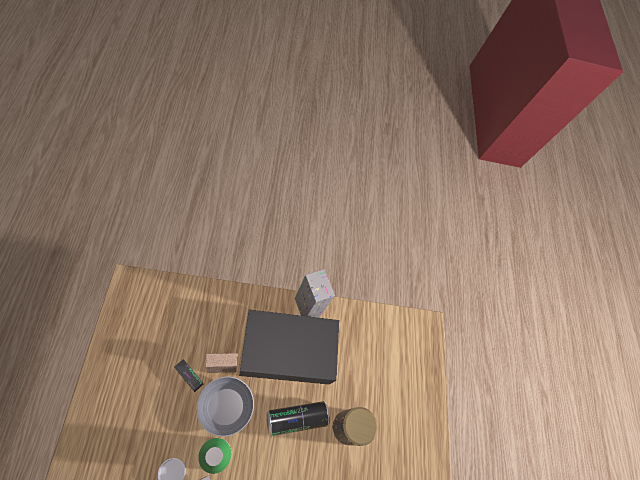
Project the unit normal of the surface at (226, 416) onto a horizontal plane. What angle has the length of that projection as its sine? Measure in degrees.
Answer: 0 degrees
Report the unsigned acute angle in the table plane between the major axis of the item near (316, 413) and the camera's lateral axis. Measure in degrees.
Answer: 9 degrees
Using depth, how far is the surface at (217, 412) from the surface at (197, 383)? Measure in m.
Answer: 0.078 m
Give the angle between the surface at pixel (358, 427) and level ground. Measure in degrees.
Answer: 0 degrees
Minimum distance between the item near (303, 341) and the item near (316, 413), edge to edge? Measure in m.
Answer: 0.040 m
